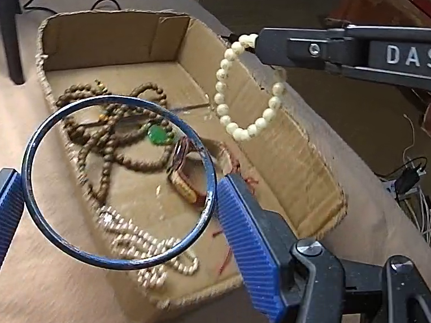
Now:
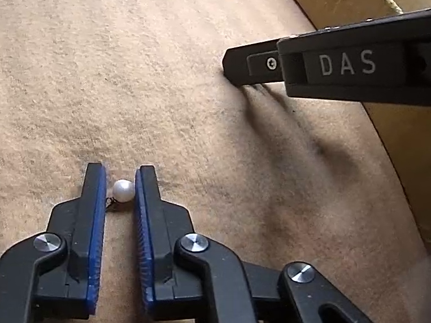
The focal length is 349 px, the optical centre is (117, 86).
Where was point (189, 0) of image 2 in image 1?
out of view
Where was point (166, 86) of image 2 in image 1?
out of view
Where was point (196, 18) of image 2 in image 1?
out of view
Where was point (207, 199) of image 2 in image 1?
out of view
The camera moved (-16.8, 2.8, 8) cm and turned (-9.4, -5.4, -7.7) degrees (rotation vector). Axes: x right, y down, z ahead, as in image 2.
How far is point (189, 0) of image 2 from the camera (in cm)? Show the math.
In image 1: out of view, so can't triangulate
Estimated depth ~ 20.5 cm
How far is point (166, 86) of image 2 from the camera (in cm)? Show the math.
In image 1: out of view, so can't triangulate
Estimated depth ~ 15.8 cm
